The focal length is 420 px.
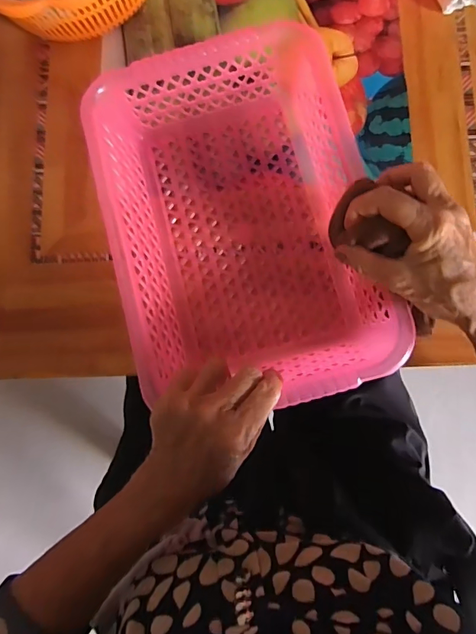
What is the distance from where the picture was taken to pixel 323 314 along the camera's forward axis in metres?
0.402

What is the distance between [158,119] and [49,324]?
234 millimetres

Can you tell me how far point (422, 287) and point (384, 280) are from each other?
0.087 feet

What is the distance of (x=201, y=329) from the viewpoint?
416 mm

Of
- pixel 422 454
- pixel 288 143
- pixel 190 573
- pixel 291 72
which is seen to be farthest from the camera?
pixel 422 454

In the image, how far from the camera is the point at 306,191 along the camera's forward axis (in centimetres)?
40.7

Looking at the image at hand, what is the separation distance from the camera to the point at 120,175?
1.230 ft

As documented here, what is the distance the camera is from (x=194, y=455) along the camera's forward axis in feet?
1.022

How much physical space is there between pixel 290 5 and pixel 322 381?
1.268 feet

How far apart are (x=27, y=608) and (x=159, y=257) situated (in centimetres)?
27.6

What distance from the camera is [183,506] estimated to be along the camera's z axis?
321 mm

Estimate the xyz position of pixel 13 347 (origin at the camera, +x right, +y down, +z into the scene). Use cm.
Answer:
(-22.5, 2.6, 43.9)

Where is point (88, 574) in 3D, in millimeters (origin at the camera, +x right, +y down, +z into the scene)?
(-99, 169, 310)

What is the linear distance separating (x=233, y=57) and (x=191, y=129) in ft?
0.281

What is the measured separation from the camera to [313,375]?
13.55 inches

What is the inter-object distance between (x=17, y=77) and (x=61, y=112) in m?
0.061

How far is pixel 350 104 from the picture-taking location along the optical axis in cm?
40.4

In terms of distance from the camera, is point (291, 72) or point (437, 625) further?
point (291, 72)

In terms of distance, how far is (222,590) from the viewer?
0.303m

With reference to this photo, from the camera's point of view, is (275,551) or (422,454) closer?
(275,551)

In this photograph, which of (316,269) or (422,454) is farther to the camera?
(422,454)

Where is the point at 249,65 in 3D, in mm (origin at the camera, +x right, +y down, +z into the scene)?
(11, -231, 362)

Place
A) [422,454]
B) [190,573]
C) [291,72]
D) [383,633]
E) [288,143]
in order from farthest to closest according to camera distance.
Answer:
[422,454]
[288,143]
[291,72]
[190,573]
[383,633]
